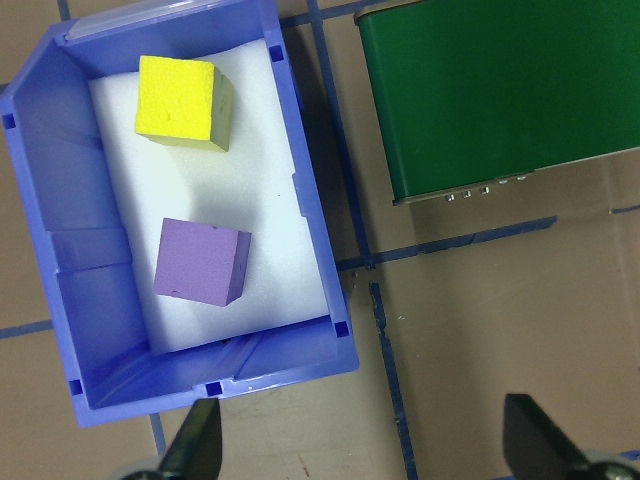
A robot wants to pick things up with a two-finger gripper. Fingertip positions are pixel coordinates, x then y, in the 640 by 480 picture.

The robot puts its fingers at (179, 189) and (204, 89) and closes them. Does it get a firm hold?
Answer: No

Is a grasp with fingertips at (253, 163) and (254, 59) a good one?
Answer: No

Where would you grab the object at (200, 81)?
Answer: [[178, 159], [205, 59]]

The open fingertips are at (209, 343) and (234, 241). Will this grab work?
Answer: No

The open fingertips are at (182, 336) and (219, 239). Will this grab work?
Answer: No

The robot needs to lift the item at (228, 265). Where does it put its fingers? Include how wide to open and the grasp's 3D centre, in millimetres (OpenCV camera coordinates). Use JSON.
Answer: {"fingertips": [[204, 311], [210, 209]], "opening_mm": 85, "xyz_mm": [-96, 16, 384]}

